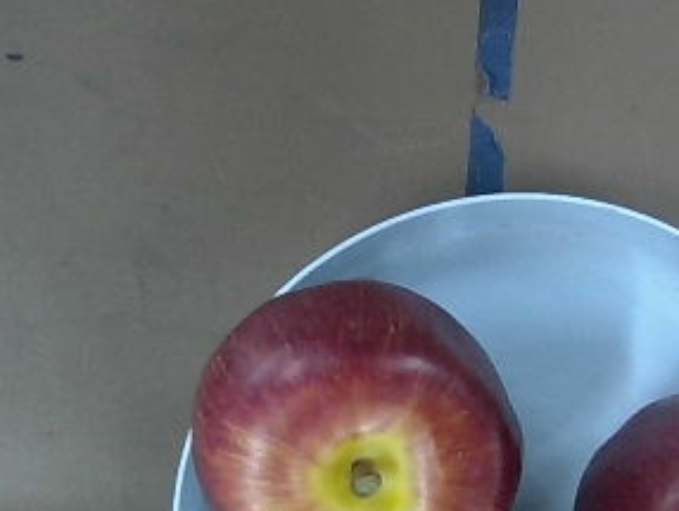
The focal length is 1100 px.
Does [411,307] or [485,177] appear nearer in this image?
[411,307]

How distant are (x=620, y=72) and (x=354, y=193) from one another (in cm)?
7.8

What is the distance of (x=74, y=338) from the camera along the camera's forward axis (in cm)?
30.3

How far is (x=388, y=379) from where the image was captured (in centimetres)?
23.5

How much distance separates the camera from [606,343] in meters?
0.30

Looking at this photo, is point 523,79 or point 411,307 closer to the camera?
point 411,307

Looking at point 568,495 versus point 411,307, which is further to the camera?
point 568,495

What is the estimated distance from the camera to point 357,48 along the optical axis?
0.30 m

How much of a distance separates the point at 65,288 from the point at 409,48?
0.11 meters

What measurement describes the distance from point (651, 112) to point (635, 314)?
0.179 ft

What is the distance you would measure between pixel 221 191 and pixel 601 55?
108 mm

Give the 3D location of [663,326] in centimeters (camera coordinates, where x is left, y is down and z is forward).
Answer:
(-8.9, 1.9, 29.8)

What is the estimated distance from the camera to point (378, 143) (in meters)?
0.30

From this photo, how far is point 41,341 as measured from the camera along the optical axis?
304 mm

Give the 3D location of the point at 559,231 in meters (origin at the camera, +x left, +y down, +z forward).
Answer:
(-0.058, -0.006, 0.290)

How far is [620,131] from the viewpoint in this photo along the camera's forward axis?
0.981ft

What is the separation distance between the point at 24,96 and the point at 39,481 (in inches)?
4.12

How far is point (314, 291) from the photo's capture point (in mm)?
252

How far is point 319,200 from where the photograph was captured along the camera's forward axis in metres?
0.30

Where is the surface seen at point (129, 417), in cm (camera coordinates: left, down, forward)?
(5.8, 4.5, 30.4)

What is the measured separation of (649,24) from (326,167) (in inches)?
3.70
